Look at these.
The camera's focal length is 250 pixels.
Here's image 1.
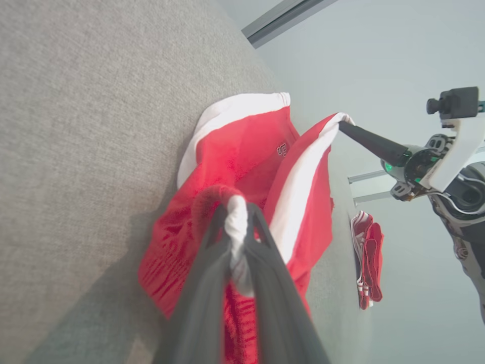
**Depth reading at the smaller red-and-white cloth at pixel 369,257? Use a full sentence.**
The distance between the lens and the smaller red-and-white cloth at pixel 369,257 is 47.5 cm.

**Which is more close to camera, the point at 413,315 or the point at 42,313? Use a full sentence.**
Weighing the point at 413,315 against the point at 42,313 for camera distance, the nearer is the point at 42,313.

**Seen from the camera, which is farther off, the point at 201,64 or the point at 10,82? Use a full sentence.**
Checking the point at 201,64 against the point at 10,82, the farther from the camera turns out to be the point at 201,64.

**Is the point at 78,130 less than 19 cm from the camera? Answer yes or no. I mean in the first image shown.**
Yes.

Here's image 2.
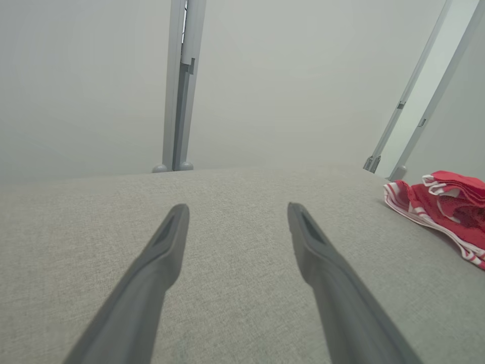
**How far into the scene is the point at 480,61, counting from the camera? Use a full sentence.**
Relative to the camera, the point at 480,61 sits at a depth of 91.2 cm.

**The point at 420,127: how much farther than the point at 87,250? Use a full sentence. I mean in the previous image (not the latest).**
The depth of the point at 420,127 exceeds that of the point at 87,250 by 87.4 cm.

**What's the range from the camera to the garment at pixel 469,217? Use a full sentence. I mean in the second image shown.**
The garment at pixel 469,217 has a depth from the camera of 32.9 cm.

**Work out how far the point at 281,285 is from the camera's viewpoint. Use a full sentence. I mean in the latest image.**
From the lens, the point at 281,285 is about 19.8 cm away.

